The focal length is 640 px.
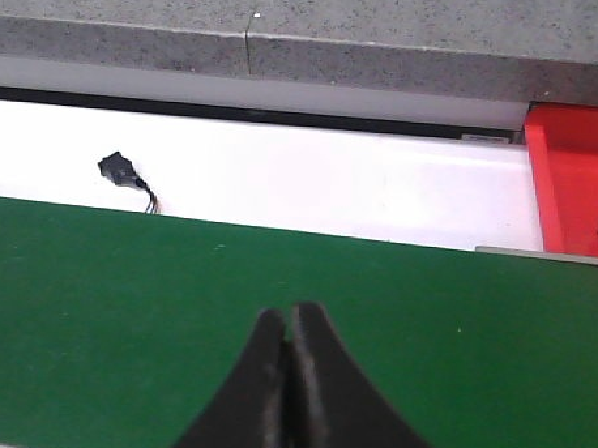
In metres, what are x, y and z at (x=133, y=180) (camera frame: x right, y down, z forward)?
(-0.131, -0.034, 0.507)

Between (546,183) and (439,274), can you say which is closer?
(439,274)

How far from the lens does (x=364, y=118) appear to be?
1.808ft

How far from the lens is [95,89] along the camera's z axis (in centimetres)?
56.3

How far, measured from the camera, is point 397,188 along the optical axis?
1.661ft

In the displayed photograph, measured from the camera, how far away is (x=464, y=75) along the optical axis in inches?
18.84

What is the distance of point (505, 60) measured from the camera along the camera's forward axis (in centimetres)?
46.4

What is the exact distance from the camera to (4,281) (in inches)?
14.42

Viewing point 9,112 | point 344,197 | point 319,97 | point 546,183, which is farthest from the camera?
point 9,112

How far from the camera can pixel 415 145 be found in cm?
53.7

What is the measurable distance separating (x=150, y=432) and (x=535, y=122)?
37.0cm

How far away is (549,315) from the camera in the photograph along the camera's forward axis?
1.157 ft

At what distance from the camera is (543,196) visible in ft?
1.50

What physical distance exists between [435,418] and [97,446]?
0.16 metres

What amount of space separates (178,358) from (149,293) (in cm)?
4.5

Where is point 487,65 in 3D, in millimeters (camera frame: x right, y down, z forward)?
(138, -116, 470)

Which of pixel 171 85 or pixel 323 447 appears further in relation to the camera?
pixel 171 85

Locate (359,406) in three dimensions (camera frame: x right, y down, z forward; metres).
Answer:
(0.007, 0.022, 0.081)

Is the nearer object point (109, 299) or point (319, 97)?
point (109, 299)

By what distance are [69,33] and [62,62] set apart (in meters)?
0.04

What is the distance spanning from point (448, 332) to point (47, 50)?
0.39m

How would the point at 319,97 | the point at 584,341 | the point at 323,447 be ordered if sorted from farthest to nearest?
the point at 319,97, the point at 584,341, the point at 323,447

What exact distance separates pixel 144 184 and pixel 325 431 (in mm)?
452
